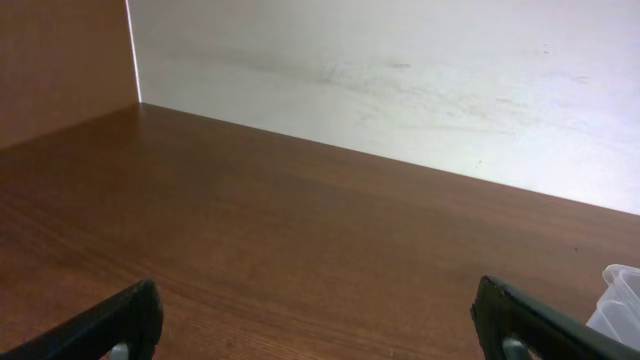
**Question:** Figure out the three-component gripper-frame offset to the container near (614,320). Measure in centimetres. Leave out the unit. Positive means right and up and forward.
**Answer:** +21.9, -12.7, +9.9

